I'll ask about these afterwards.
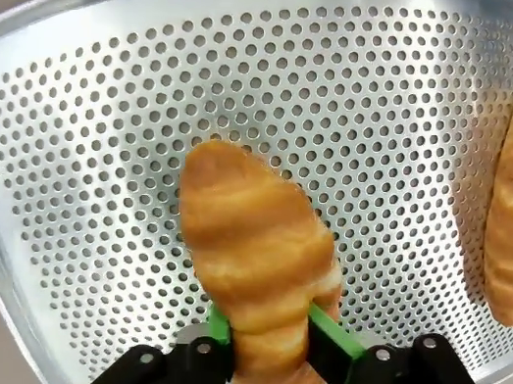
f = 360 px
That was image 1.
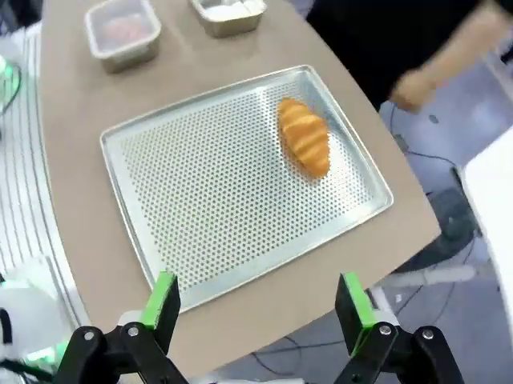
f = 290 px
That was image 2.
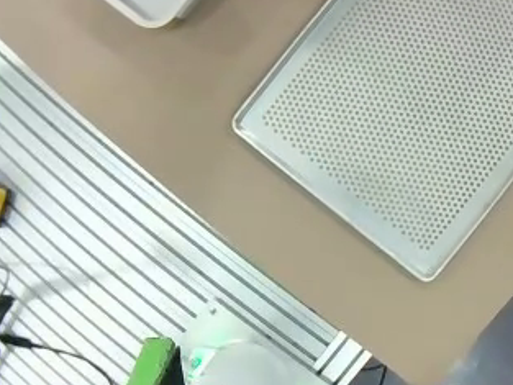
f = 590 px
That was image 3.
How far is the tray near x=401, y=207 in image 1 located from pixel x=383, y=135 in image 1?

Best guess: 40 millimetres.

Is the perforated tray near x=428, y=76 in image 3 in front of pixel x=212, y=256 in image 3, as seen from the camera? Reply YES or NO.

YES

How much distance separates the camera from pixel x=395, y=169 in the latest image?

About 684 millimetres from the camera.

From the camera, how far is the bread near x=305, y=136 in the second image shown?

Estimated at 427 millimetres.

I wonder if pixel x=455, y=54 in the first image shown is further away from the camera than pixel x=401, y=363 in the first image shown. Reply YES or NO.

YES

